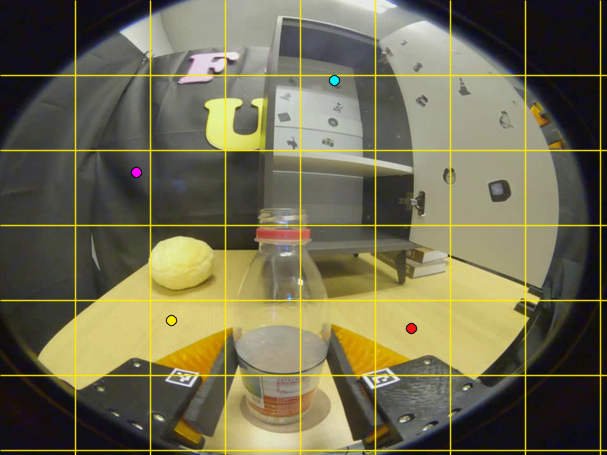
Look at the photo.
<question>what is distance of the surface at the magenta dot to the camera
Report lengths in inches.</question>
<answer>24.1</answer>
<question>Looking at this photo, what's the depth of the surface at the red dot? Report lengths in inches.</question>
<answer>12.6</answer>
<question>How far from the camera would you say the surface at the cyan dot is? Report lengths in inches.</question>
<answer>25.7</answer>
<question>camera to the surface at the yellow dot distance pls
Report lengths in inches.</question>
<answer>11.5</answer>
